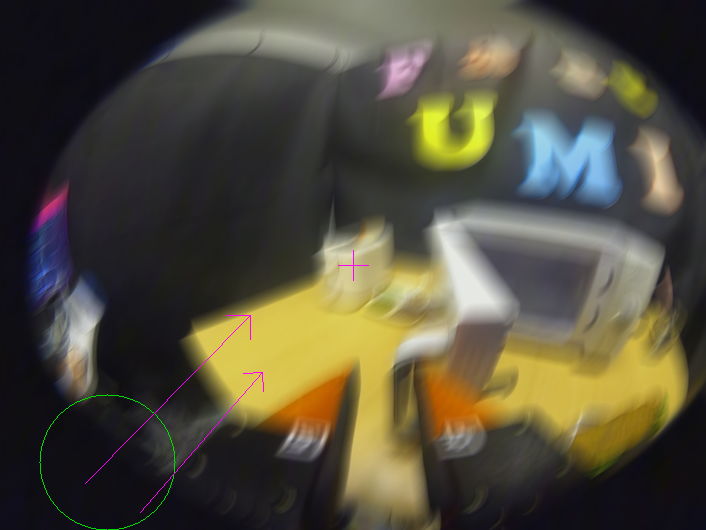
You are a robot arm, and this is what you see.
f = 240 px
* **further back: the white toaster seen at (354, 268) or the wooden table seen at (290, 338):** white toaster
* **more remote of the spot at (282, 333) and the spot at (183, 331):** spot at (183, 331)
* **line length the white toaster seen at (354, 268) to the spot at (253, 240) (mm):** 557
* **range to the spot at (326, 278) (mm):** 618
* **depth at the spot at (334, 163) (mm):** 1099
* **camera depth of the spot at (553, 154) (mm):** 497
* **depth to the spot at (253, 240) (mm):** 936
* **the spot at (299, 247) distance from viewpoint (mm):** 1112
